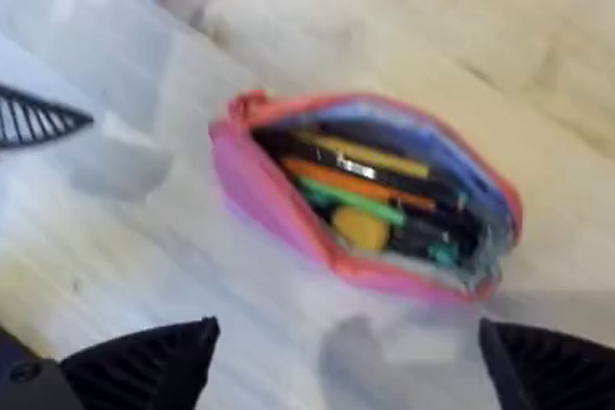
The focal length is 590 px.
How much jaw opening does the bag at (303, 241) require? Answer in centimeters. 10.9
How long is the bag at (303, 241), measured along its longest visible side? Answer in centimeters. 20.1
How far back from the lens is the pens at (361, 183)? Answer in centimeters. 40.3
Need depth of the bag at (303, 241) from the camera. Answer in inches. 14.8
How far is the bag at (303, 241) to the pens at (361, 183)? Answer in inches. 2.4
